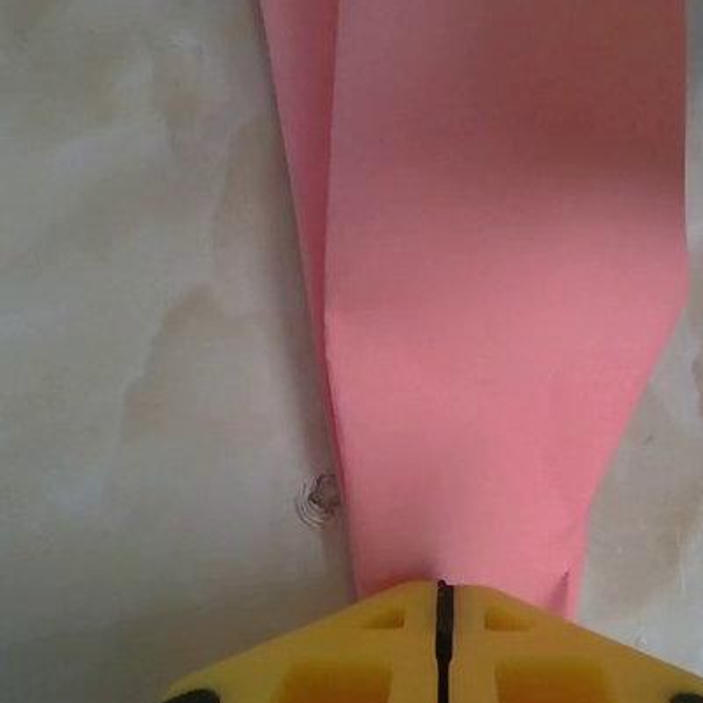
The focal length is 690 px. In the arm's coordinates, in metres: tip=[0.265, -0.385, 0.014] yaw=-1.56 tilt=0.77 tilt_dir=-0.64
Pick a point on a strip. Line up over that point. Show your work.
Strip: pixel (494, 294)
Where the gripper would land: (432, 617)
Offset right in the picture ≈ 0.006 m
Offset up in the picture ≈ 0.046 m
Picture right, in the arm's axes = (cos(yaw), sin(yaw)) = (cos(-1.56), sin(-1.56)) = (0.011, -1.000)
Picture up, in the arm's axes = (-sin(yaw), cos(yaw)) = (1.000, 0.011)
Move = offset right × picture right + offset up × picture up = 0.006 × (0.011, -1.000) + 0.046 × (1.000, 0.011) = (0.046, -0.005) m
New position = tip + move = (0.265, -0.385) + (0.046, -0.005) = (0.311, -0.390) m
Length of the move = √(0.046² + (-0.005)²) = 0.046 m
Lined up before moving (within 0.02 m)? 0.046 ≥ 0.02, so no
